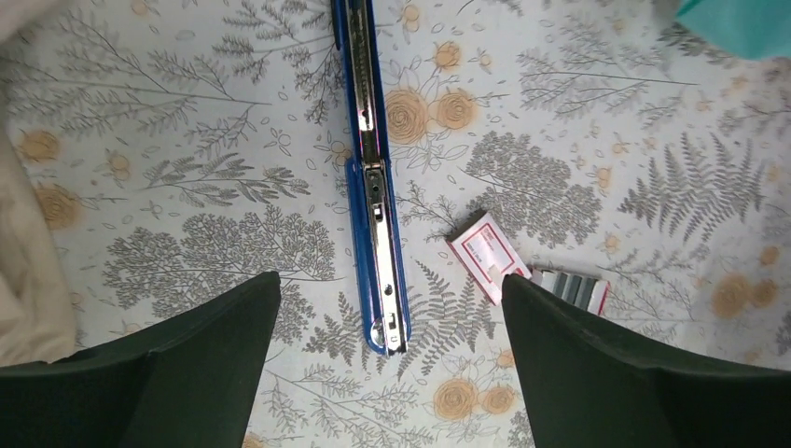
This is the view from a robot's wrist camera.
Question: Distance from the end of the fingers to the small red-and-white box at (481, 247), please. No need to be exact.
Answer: 17 centimeters

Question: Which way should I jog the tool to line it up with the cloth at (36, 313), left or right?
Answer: left

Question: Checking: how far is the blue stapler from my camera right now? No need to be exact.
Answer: 27 centimeters

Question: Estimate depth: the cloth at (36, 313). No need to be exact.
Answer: 25 centimeters

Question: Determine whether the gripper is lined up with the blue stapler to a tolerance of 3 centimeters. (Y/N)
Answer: N

